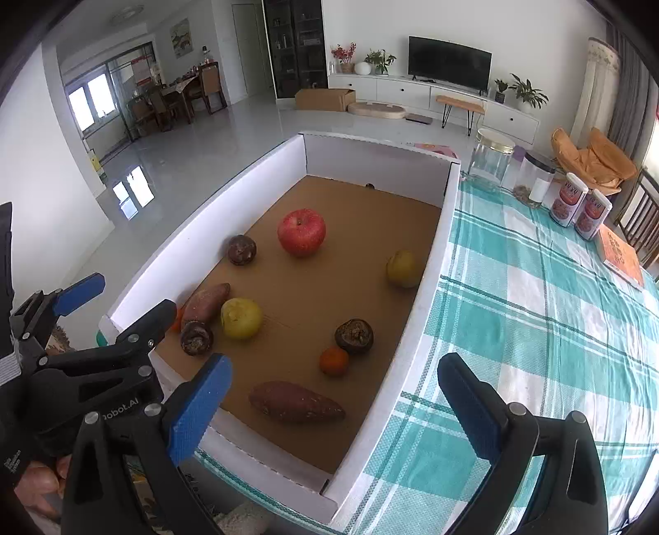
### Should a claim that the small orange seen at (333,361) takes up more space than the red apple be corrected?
Yes.

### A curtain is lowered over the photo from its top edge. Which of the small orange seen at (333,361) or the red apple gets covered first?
The red apple.

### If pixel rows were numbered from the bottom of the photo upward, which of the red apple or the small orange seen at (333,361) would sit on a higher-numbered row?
The red apple.

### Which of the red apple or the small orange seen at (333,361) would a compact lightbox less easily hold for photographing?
The red apple.

